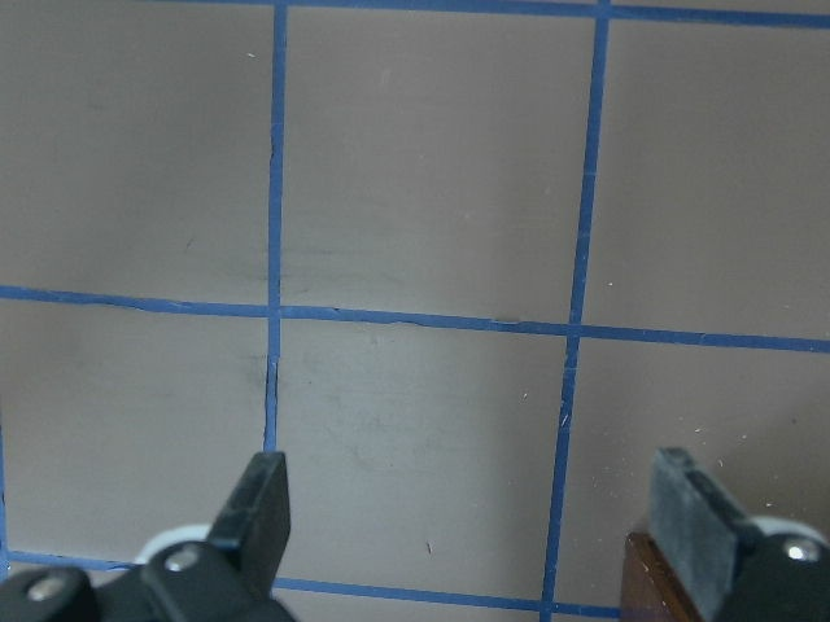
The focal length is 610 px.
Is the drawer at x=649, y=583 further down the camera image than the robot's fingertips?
Yes
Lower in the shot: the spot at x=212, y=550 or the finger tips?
The spot at x=212, y=550
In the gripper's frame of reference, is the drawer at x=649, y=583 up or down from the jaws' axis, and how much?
Down: 21.1 centimetres
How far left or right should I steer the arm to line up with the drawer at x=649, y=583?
Right: 14.4 centimetres
